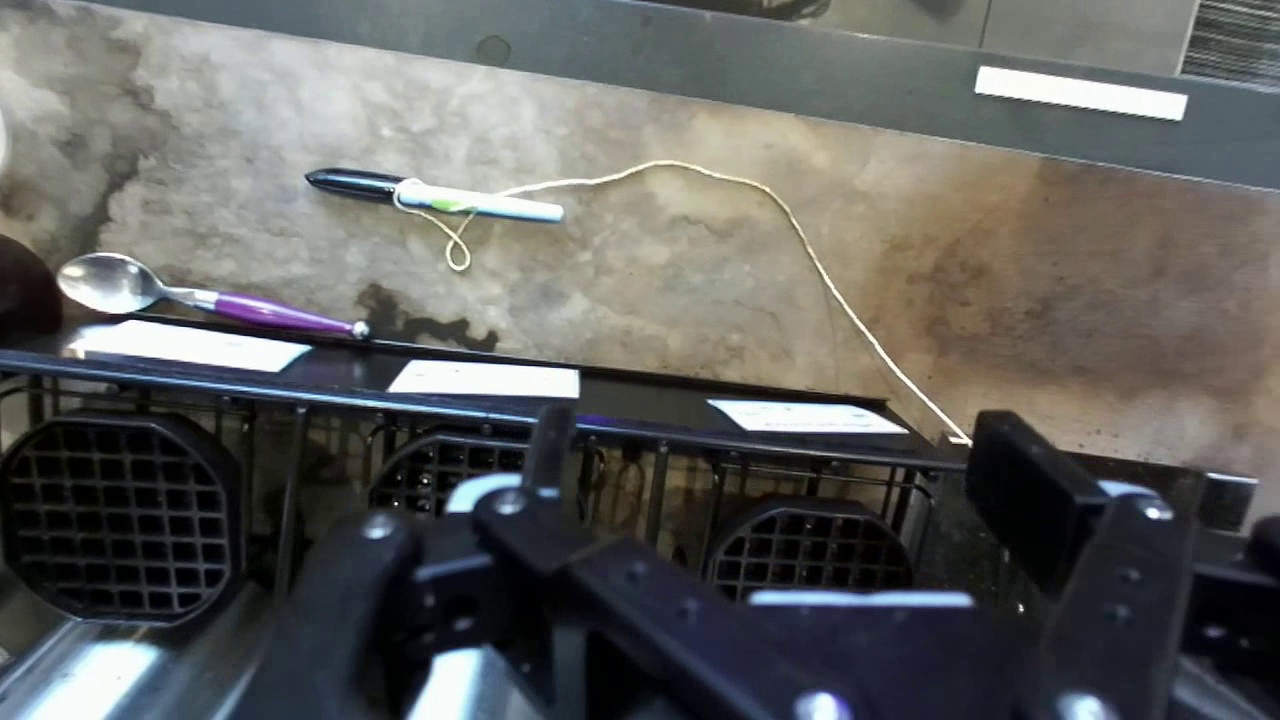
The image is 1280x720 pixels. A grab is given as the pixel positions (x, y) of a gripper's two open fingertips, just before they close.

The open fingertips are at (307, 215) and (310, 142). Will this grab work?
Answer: No

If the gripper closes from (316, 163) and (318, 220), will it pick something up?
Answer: No

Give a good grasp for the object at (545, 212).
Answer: [[437, 231], [441, 159]]

